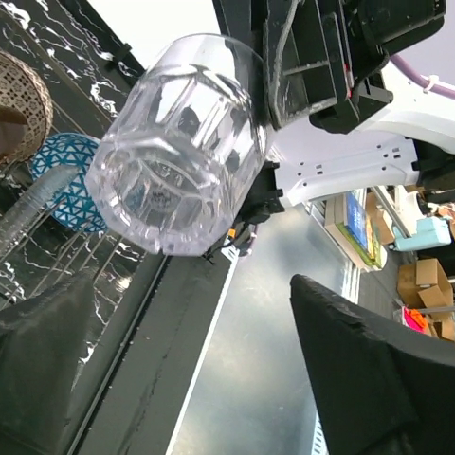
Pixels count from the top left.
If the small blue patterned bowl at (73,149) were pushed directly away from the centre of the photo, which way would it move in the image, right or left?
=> left
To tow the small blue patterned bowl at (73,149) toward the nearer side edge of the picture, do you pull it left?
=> yes
